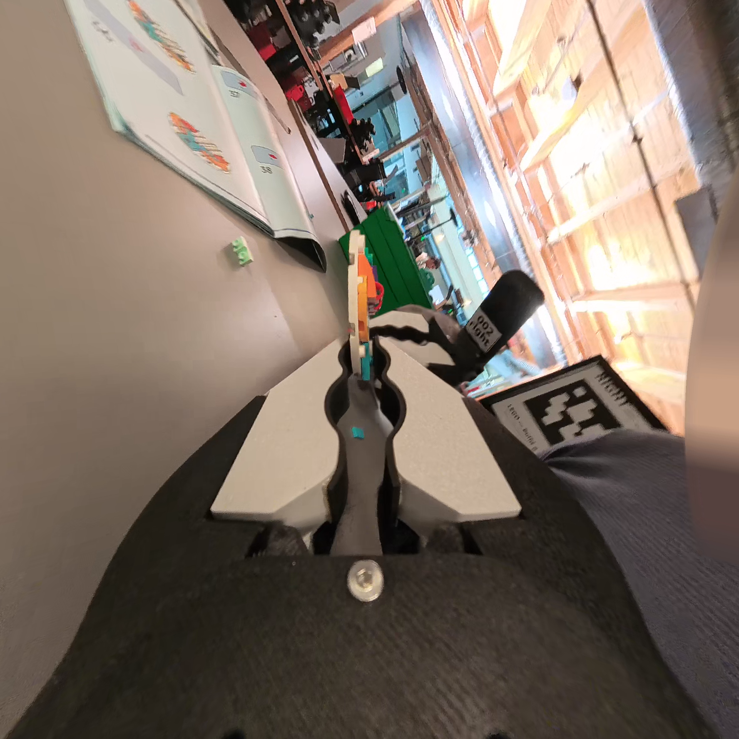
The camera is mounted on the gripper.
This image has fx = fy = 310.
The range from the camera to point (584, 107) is 3.671 m.
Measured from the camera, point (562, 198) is 4.974 m away.
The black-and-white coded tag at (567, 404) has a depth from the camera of 0.732 m.
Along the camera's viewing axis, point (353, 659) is 0.042 m out.
